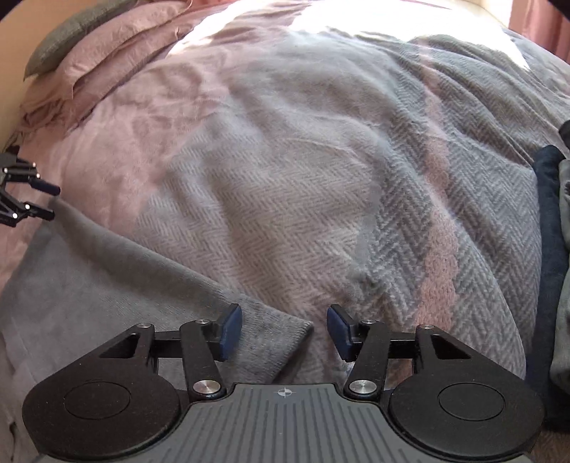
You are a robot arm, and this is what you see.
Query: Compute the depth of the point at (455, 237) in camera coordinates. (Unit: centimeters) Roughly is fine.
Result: ~19 centimeters
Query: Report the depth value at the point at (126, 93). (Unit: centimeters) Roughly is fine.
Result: ~44 centimeters
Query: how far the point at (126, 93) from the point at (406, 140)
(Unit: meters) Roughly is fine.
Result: ~0.56 meters
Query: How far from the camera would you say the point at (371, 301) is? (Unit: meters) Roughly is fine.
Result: ~0.18 meters
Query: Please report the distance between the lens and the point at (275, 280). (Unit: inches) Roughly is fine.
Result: ~8 inches
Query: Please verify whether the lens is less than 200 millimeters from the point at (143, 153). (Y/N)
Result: N
